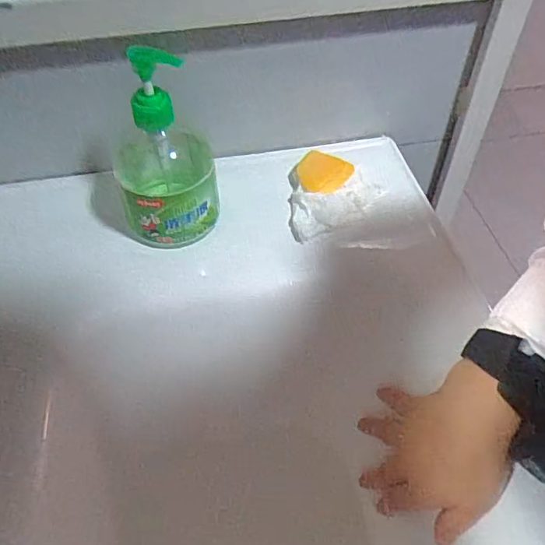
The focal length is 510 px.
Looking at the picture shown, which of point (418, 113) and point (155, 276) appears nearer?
point (155, 276)

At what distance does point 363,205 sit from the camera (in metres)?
0.482

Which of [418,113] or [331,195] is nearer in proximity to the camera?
[331,195]

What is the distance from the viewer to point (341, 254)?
460 millimetres

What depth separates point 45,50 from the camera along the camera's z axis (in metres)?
0.412

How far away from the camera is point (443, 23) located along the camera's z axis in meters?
0.463

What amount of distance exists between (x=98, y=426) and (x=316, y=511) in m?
0.204

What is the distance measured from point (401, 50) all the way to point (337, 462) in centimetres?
38.6

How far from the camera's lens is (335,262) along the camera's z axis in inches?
18.16

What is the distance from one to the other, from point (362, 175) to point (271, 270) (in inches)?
5.47

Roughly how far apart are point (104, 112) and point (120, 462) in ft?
1.005

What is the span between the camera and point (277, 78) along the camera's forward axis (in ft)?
1.627

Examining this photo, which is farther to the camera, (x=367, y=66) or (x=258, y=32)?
(x=367, y=66)

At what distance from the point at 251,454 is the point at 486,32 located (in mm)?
447

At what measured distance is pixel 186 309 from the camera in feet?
1.496

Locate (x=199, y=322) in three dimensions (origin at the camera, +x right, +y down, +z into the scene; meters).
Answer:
(-0.065, 0.045, 0.461)

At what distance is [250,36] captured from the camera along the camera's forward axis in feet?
1.436

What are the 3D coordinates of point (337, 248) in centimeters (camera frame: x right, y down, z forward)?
(5.8, -2.1, 46.0)

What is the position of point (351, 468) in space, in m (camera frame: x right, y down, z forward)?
(0.071, 0.175, 0.460)

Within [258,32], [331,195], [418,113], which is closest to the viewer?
[258,32]

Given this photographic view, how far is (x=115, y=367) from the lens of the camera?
0.447 m

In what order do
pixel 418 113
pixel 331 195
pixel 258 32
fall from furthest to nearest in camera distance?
pixel 418 113 → pixel 331 195 → pixel 258 32

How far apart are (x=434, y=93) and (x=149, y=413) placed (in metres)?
0.427
